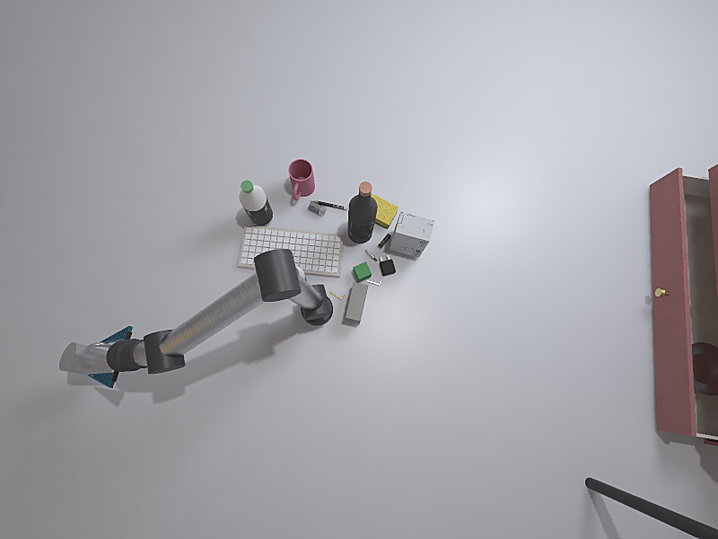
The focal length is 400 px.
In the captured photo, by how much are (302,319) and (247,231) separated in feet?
1.017

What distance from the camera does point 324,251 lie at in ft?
3.896

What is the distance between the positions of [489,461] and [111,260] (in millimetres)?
1205

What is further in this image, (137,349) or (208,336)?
(137,349)

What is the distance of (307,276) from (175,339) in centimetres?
46.9

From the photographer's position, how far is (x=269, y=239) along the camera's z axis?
119.0 cm

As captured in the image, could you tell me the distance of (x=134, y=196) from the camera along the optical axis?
122.5cm

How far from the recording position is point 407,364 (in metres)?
1.131

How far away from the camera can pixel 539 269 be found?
3.999 ft

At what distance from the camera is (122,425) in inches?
41.75

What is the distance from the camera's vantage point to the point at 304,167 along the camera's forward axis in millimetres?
1204

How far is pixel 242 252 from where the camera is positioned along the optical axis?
1176mm

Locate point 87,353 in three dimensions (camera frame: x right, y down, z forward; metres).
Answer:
(-0.647, 0.200, 0.956)

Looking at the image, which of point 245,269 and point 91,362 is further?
point 245,269

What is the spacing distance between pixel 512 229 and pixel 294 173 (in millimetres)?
692

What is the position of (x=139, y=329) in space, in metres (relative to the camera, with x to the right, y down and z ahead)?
(-0.615, 0.167, 1.125)

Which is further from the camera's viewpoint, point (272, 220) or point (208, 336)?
point (272, 220)
